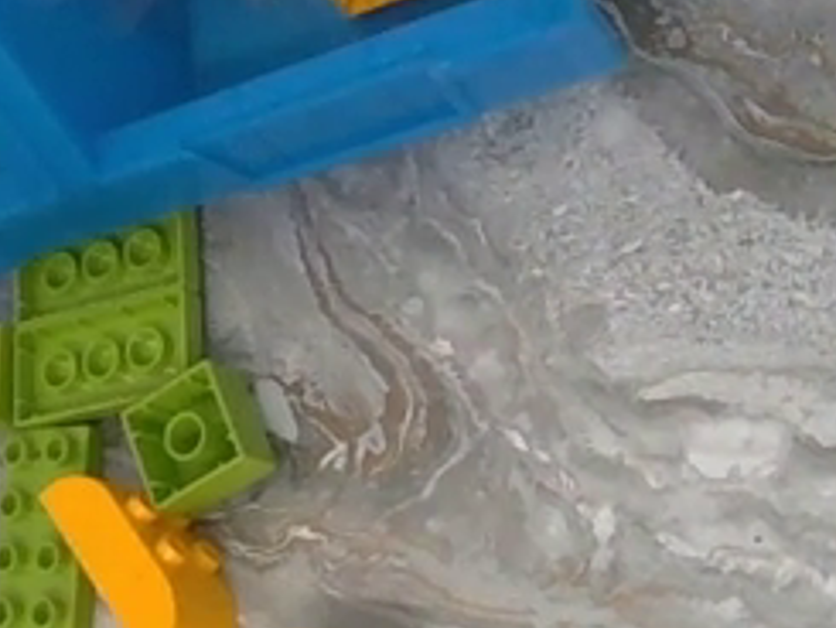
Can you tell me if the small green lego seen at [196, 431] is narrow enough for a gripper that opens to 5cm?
Yes
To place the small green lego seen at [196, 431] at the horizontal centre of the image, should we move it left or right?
right
